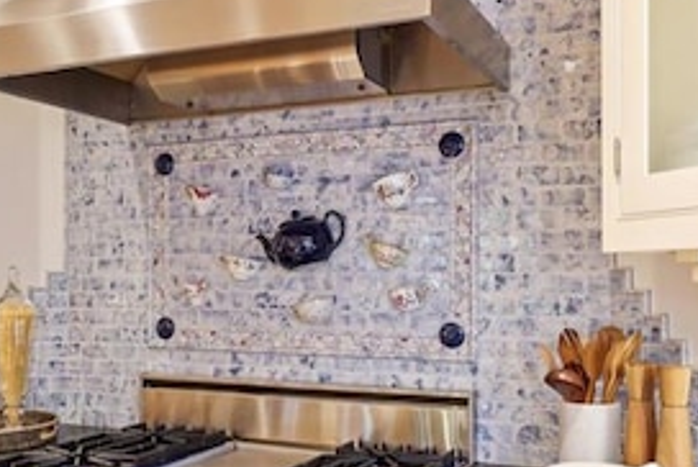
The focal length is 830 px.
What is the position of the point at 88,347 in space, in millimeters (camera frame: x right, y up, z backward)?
(-707, -311, -2186)

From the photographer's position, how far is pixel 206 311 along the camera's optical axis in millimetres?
2081

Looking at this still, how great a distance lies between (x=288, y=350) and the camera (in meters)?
2.00

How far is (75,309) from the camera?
7.23 feet

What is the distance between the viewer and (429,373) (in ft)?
6.12

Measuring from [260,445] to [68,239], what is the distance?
0.79 metres

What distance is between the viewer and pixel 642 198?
4.07 ft

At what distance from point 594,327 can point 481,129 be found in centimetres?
49

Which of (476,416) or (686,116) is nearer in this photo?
(686,116)

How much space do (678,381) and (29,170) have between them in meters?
1.70

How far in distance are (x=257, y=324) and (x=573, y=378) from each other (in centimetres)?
80

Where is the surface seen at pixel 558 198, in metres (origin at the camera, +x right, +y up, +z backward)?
(0.43, 0.07, -1.77)

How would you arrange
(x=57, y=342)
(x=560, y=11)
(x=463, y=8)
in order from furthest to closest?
(x=57, y=342), (x=560, y=11), (x=463, y=8)

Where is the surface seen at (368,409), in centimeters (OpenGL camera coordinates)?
(4, -40, -188)

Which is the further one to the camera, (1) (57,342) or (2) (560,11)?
(1) (57,342)

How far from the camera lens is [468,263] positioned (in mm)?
1839

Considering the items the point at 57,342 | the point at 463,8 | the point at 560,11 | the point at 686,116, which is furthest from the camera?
the point at 57,342

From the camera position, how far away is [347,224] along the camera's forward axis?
76.7 inches

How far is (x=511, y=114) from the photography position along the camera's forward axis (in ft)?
5.97

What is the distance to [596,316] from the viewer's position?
5.63 ft

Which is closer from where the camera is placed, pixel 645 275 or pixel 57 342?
pixel 645 275

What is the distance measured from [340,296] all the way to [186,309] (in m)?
0.43

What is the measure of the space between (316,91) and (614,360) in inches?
34.6
